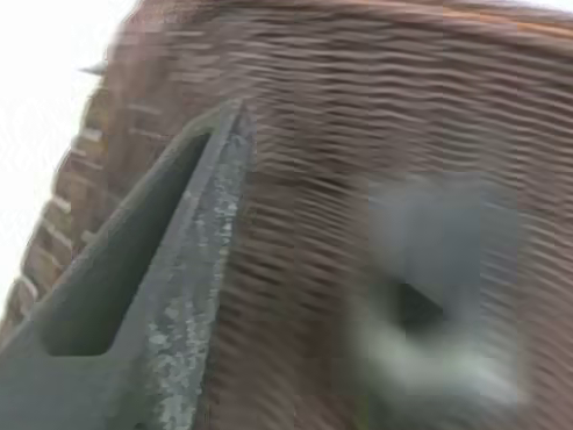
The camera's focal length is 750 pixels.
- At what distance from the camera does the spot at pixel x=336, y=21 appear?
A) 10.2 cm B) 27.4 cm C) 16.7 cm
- B
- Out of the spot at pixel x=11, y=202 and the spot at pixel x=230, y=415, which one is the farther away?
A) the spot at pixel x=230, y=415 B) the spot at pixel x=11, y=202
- B
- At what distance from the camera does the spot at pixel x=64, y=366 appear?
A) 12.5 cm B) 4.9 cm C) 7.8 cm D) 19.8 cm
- C
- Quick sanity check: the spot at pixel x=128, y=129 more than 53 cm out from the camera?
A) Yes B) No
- B
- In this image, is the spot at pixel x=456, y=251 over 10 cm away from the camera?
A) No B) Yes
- B
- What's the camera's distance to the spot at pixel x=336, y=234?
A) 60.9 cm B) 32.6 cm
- B
